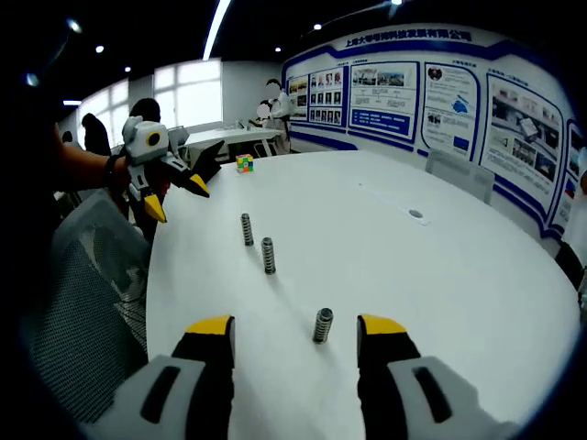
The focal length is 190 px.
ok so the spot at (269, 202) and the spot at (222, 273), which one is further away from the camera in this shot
spot at (269, 202)

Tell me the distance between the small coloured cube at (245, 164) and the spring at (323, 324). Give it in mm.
631

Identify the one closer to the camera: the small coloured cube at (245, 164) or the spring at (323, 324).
spring

